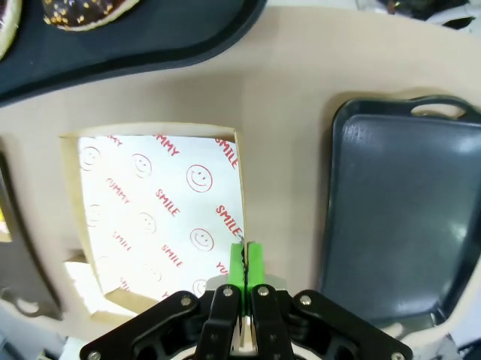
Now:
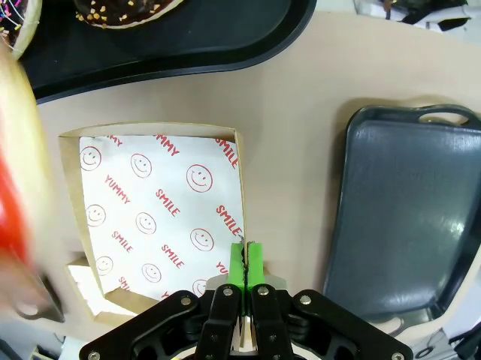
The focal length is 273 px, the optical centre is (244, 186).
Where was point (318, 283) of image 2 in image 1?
[312, 285]
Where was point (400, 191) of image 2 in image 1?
[395, 189]
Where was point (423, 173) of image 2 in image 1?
[420, 170]
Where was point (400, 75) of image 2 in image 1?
[390, 67]
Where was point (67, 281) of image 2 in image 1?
[64, 278]
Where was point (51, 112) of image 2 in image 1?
[49, 113]
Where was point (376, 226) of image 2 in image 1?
[372, 226]
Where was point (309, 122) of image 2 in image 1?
[295, 118]
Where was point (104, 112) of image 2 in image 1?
[97, 111]
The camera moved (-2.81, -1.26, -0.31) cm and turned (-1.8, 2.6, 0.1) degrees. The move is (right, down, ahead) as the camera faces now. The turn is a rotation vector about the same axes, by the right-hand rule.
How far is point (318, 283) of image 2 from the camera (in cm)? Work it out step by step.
Match in image 1: (312, 285)
Lens distortion: too large to triangulate
Depth ≈ 37.6 cm
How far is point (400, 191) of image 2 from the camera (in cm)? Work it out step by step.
Match in image 1: (395, 189)
Lens distortion: too large to triangulate
Depth ≈ 31.2 cm
